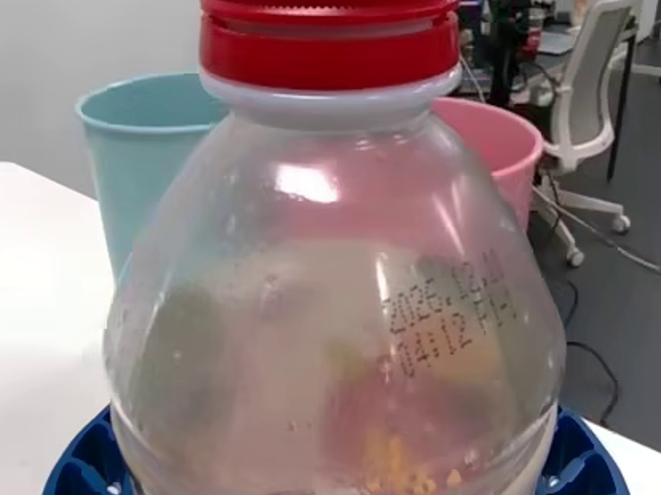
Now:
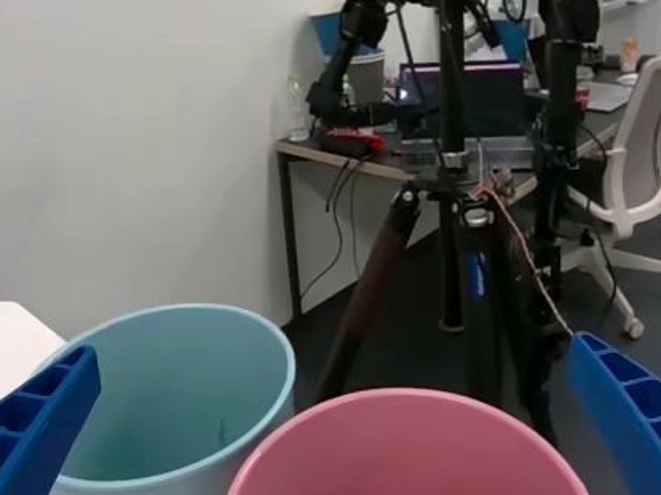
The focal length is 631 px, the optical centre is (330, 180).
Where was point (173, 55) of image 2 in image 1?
out of view
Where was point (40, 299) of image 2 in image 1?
hidden
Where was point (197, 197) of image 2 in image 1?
hidden
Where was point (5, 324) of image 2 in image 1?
[6, 175]
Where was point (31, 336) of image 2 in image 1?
[32, 182]
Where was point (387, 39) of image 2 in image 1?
out of view
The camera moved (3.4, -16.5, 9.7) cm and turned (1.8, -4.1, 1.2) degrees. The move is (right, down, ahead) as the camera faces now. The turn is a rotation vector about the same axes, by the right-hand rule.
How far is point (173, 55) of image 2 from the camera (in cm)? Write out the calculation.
Match in image 1: out of view, so can't triangulate
Estimated depth ≈ 162.1 cm
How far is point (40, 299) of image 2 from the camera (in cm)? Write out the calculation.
Match in image 1: hidden, so can't triangulate
Estimated depth ≈ 147.2 cm
